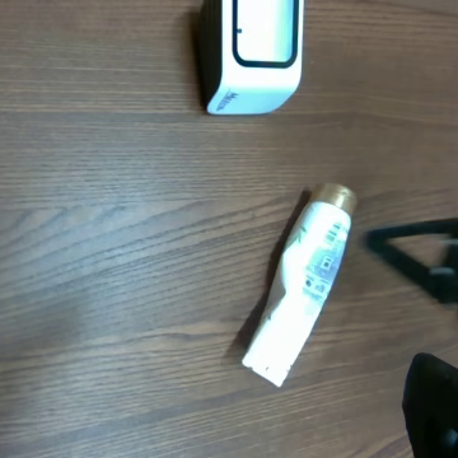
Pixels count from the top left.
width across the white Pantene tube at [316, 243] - 0.056 m
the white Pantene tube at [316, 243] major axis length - 0.216 m
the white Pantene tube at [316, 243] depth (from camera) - 0.418 m
